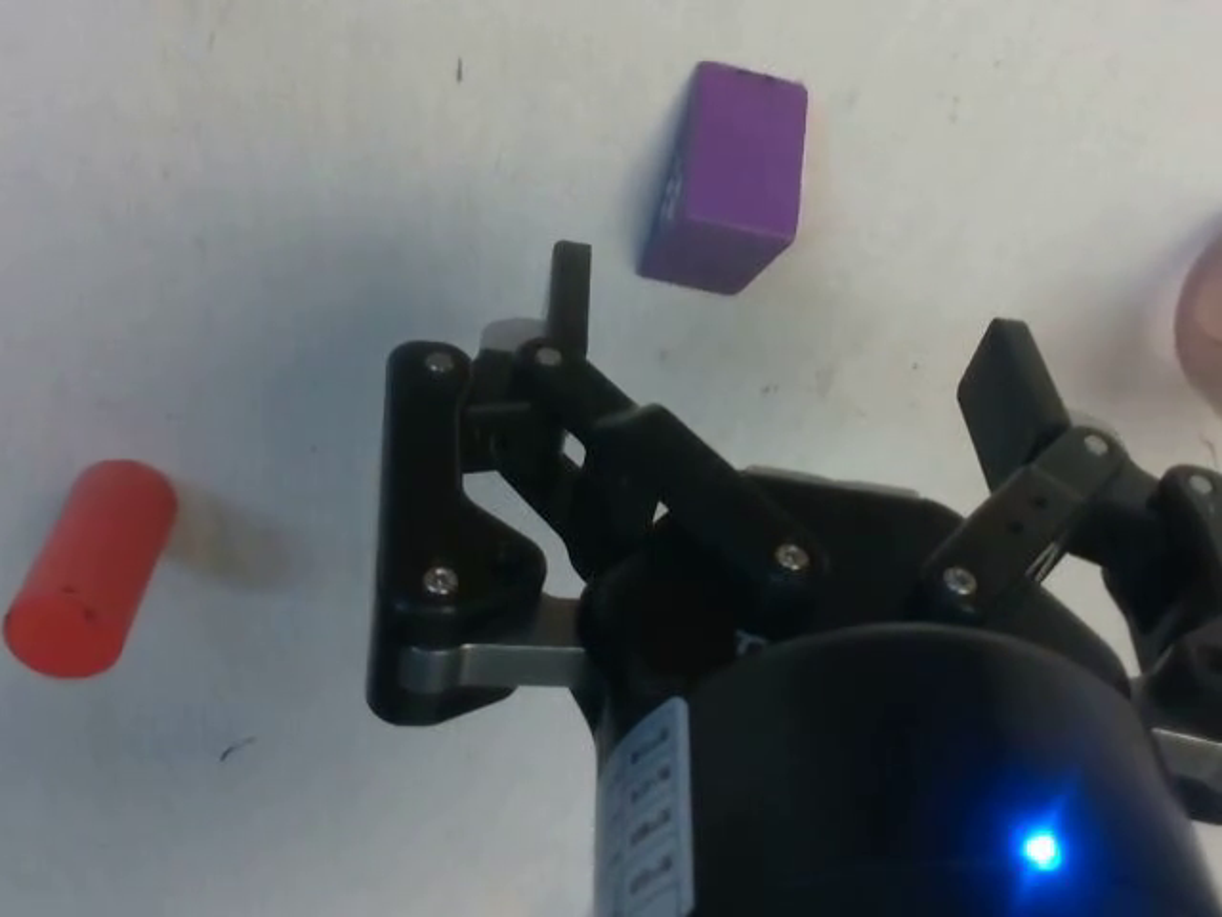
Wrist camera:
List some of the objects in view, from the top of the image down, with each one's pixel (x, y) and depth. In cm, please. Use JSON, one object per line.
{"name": "purple block", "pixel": [730, 203], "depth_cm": 27.7}
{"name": "red cylinder", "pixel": [73, 614], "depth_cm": 28.6}

